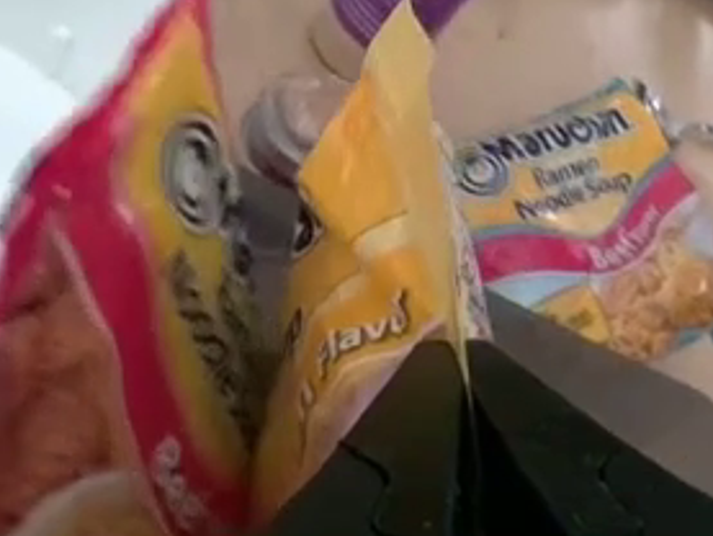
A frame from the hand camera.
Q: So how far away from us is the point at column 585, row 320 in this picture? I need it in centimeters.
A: around 28.3 centimeters
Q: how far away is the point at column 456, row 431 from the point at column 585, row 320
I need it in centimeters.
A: around 21.4 centimeters
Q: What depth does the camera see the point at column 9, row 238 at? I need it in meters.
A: around 0.100 meters
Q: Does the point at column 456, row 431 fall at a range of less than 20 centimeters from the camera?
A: yes
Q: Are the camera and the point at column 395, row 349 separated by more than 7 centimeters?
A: yes
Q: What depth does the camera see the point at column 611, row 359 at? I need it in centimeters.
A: around 21.6 centimeters
